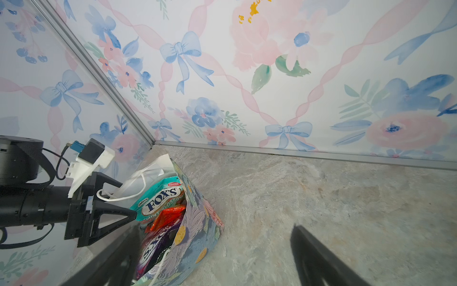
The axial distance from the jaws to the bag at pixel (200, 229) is 161 millimeters.
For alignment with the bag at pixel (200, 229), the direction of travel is left.
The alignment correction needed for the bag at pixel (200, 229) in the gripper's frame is 29 millimeters left and 213 millimeters down.
